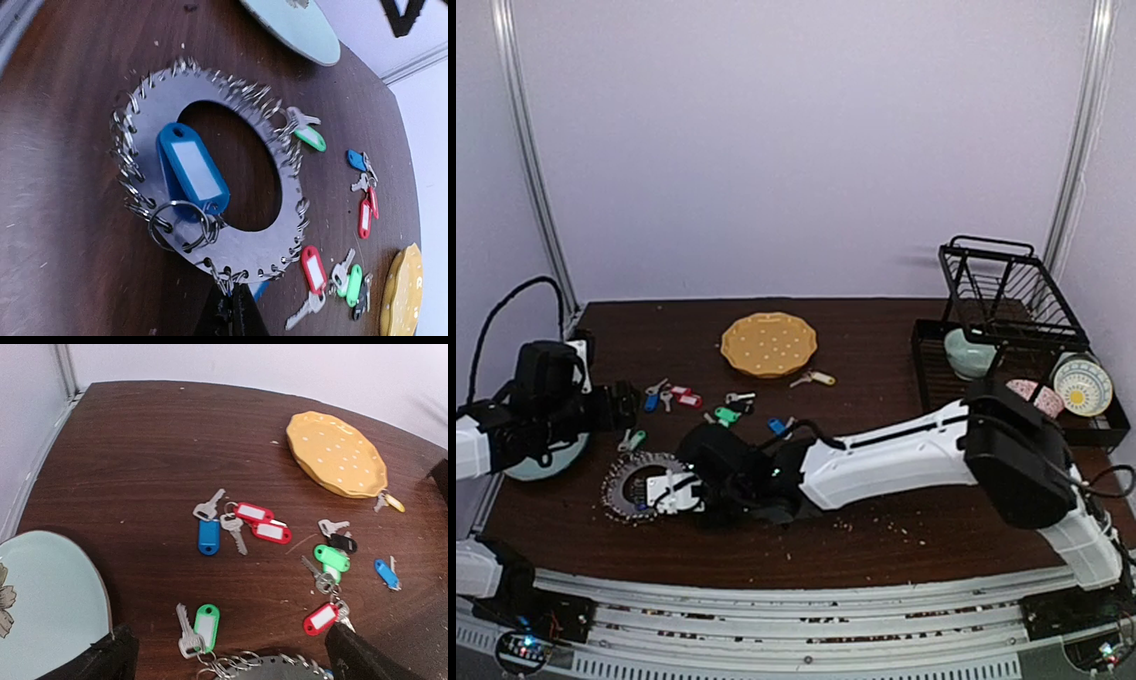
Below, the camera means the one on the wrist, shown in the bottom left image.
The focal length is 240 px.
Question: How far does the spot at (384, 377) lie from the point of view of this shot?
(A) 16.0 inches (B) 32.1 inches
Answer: (A)

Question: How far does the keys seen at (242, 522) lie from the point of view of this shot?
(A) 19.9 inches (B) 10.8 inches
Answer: (B)

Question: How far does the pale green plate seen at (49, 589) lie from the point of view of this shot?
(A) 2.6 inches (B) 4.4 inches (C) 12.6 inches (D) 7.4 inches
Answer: (D)

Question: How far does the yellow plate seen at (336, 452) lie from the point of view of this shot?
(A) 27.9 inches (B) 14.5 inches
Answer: (B)

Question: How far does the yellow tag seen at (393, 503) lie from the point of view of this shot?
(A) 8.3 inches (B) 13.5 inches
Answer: (B)

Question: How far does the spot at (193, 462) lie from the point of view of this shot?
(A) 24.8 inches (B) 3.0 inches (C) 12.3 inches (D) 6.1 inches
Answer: (C)

